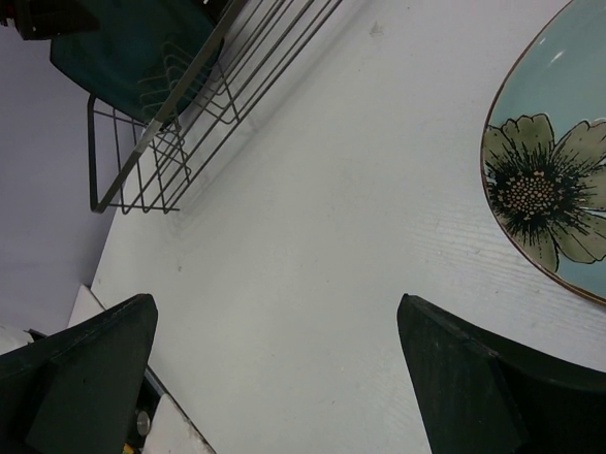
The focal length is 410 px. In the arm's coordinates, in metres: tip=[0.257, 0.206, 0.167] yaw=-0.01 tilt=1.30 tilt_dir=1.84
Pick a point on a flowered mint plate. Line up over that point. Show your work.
Flowered mint plate: at (546, 197)
Where the gripper would land: (461, 337)
Gap right in the picture ≈ 0.064 m
Gap up in the picture ≈ 0.074 m
Picture right, in the arm's axes = (cos(yaw), sin(yaw)) = (cos(-0.01), sin(-0.01)) = (1.000, -0.010)
Picture up, in the arm's axes = (-sin(yaw), cos(yaw)) = (0.010, 1.000)
Move = gap right * picture right + gap up * picture up = 0.064 * (1.000, -0.010) + 0.074 * (0.010, 1.000) = (0.065, 0.073) m
Goal = tip + move = (0.257, 0.206) + (0.065, 0.073) = (0.322, 0.279) m
Distance to move = sqrt(0.065^2 + 0.073^2) = 0.098 m
Already lined up (within 0.02 m)? 0.098 >= 0.02, so no
